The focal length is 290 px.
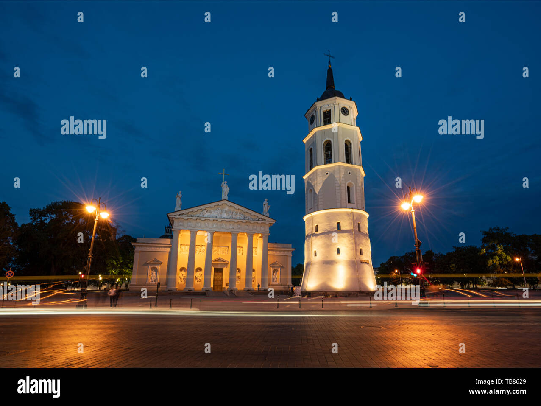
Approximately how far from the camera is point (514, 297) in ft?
104

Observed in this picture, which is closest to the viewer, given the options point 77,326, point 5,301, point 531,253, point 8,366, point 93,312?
point 8,366

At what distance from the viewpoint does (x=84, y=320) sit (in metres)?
13.3

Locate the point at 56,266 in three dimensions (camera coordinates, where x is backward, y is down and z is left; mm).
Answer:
(-47282, 10354, 35049)

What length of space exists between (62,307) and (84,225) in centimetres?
3448

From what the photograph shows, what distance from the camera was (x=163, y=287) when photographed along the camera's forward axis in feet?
154

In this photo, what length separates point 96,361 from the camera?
19.0 feet

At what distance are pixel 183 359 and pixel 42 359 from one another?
2905 millimetres

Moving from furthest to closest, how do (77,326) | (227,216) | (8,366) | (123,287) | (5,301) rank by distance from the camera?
(123,287), (227,216), (5,301), (77,326), (8,366)

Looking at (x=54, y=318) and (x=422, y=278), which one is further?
(x=422, y=278)

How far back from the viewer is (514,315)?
14.9m

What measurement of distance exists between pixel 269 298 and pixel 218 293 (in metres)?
10.3

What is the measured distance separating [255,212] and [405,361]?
4206cm

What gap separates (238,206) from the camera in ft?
155

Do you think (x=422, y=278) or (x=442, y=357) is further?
(x=422, y=278)

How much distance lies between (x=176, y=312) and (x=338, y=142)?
1197 inches

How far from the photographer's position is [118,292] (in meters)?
21.8

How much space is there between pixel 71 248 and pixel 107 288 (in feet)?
100

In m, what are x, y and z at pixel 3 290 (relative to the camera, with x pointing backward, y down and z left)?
(-30.47, 9.26, 28.21)

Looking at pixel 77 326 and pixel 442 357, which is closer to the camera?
pixel 442 357

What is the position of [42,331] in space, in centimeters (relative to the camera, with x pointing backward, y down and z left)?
(-994, 443, 786)

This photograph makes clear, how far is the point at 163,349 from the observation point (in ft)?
22.9
